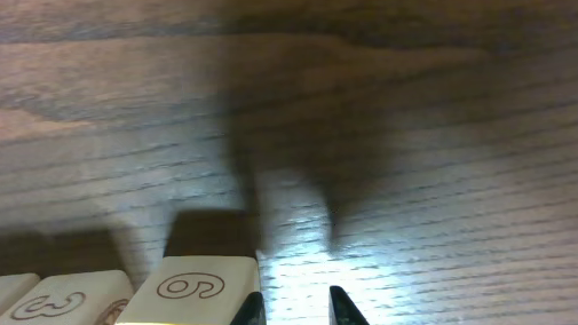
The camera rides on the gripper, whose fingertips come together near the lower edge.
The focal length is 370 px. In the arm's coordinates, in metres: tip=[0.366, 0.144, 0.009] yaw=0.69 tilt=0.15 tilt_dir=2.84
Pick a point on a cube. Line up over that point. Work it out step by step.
Cube: at (174, 319)
Where the gripper would land: (292, 282)
Gap right in the image ≈ -0.026 m
Gap up in the image ≈ 0.005 m (as if seen from straight overhead; perspective puts the point's pixel below the landing spot)
Image right, in the arm's axes = (cos(yaw), sin(yaw)) = (cos(0.69), sin(0.69)) = (0.771, 0.637)
Image up, in the arm's axes = (-sin(yaw), cos(yaw)) = (-0.637, 0.771)
Move = gap right × image right + gap up × image up = -0.026 × (0.771, 0.637) + 0.005 × (-0.637, 0.771) = (-0.023, -0.013) m
Goal = tip + move = (0.366, 0.144) + (-0.023, -0.013) = (0.343, 0.131) m
Length of the move = √((-0.023)² + (-0.013)²) = 0.026 m
Lined up before the move (within 0.02 m)? 0.026 ≥ 0.02, so no
